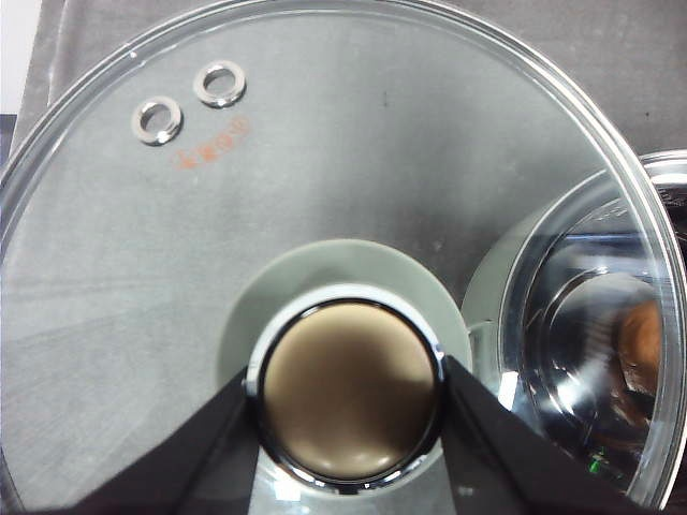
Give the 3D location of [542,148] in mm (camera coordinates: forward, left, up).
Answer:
(447, -169, 99)

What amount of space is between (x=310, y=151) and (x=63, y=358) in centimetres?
28.5

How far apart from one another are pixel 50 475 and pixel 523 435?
45.4cm

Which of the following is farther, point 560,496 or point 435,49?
point 435,49

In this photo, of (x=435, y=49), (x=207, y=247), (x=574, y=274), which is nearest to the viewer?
(x=574, y=274)

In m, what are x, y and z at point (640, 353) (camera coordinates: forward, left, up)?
(0.331, -0.191, -0.065)

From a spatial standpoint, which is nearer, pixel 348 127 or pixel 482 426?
pixel 482 426

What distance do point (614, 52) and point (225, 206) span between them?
39.4 cm

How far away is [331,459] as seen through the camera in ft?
0.34

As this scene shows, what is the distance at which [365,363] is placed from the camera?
4.13 inches

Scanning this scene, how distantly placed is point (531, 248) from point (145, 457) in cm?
25.1

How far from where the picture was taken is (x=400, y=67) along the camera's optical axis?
47.3 cm

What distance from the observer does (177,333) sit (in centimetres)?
42.8

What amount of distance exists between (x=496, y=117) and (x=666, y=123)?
5.98 inches

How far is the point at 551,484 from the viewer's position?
0.239ft

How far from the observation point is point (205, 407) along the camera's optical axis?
0.10 meters

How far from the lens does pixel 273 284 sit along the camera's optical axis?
129 millimetres

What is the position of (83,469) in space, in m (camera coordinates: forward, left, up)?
(0.407, 0.228, -0.177)

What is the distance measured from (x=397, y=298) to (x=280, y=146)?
0.38 metres

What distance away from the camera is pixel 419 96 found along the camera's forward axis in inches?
18.32

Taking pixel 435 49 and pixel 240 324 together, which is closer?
pixel 240 324

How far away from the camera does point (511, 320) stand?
28.1 centimetres

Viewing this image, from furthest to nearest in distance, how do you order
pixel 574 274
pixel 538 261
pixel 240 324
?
pixel 574 274 → pixel 538 261 → pixel 240 324
